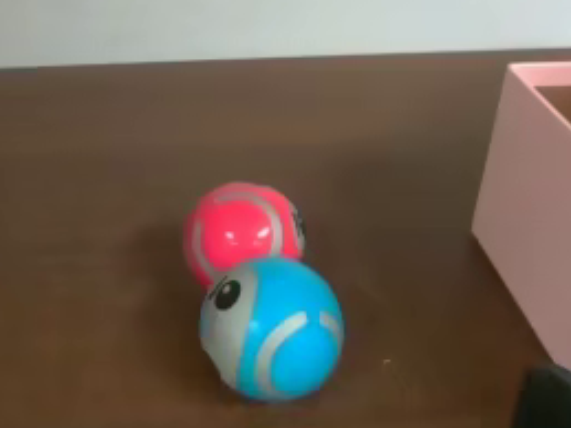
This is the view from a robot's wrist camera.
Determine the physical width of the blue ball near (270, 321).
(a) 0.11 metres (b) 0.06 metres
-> b
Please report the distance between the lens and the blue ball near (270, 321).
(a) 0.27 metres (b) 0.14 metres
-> a
